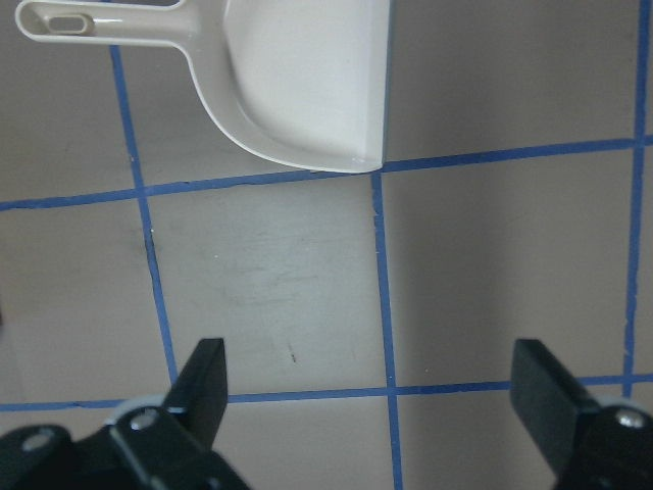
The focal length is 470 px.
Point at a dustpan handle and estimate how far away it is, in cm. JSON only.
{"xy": [85, 22], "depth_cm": 39.1}
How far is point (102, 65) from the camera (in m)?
0.466
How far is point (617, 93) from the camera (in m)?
0.439
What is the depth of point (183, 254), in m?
0.491
